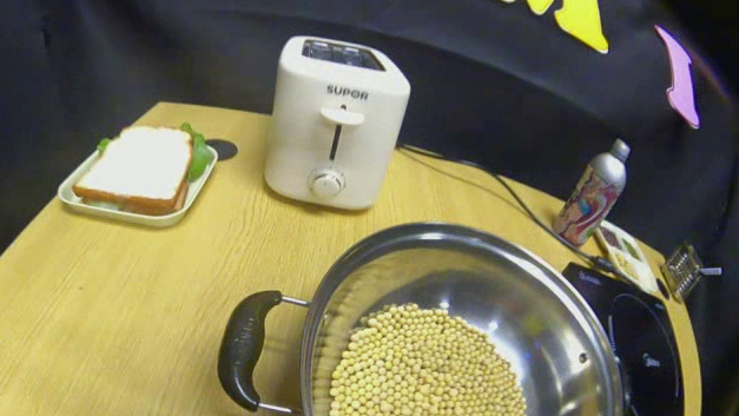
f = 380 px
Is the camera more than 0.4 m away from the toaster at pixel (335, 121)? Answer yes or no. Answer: no
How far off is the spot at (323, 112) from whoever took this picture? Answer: Seen from the camera, the spot at (323, 112) lies at a depth of 30.7 cm.
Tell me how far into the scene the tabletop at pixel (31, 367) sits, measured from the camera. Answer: The camera is separated from the tabletop at pixel (31, 367) by 14.4 cm.
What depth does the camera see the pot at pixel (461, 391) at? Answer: The pot at pixel (461, 391) has a depth from the camera of 25.6 cm.
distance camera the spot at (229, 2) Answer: Seen from the camera, the spot at (229, 2) lies at a depth of 47.8 cm.
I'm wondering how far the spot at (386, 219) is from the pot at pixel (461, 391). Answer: The real-world distance between the pot at pixel (461, 391) and the spot at (386, 219) is approximately 20.8 cm.
